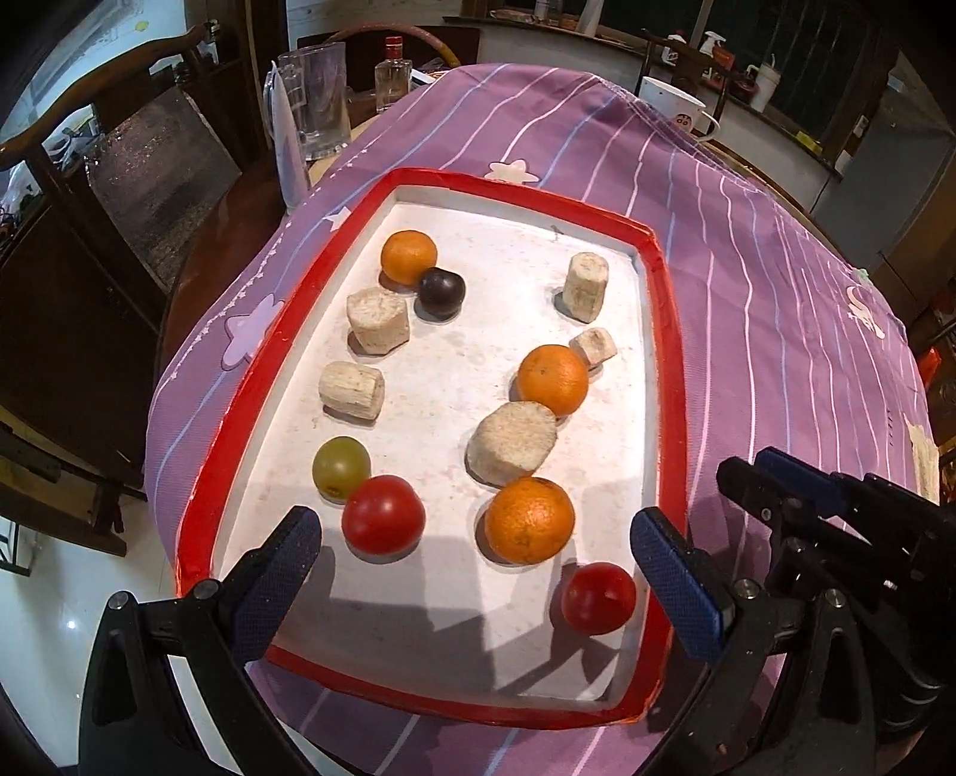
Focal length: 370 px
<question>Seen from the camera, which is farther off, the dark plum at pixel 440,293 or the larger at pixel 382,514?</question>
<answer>the dark plum</answer>
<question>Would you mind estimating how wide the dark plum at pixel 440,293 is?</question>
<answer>2.6 centimeters</answer>
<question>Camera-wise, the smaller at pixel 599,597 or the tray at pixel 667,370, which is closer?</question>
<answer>the smaller</answer>
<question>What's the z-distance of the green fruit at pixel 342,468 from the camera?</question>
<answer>14.0 centimeters</answer>
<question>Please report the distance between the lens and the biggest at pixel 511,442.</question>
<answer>14.5 centimeters</answer>
